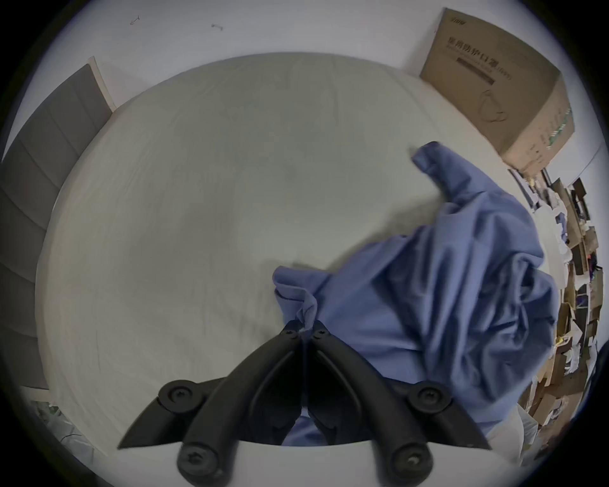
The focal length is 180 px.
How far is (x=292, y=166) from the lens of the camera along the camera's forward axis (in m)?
0.169

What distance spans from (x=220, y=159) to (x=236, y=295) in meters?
0.146

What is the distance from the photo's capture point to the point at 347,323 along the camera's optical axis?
13.7 centimetres

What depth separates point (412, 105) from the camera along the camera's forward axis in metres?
0.277

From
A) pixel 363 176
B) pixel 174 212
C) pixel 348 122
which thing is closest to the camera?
pixel 174 212

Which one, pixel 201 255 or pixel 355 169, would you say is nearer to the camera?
pixel 201 255

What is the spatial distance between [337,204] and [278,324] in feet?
0.359

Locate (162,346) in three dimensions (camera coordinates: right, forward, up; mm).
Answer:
(-117, 101, -84)

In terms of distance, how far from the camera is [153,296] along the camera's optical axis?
0.377 ft

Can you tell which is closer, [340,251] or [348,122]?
[340,251]

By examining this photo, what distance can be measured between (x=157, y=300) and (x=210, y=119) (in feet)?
0.824

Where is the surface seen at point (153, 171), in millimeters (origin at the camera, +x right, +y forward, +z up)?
(-193, 164, 93)

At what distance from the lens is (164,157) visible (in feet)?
0.567

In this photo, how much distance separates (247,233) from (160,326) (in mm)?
111

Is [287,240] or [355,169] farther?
[355,169]

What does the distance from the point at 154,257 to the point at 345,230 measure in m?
0.173

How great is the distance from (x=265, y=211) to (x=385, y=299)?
0.430 ft

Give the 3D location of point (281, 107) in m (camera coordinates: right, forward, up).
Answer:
(-0.035, 0.215, 0.202)

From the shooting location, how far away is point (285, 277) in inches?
5.11

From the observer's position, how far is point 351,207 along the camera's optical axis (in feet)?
0.511

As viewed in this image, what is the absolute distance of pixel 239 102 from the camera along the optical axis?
0.732 feet

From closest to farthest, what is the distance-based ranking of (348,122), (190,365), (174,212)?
1. (190,365)
2. (174,212)
3. (348,122)

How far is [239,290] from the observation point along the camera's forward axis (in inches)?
4.90
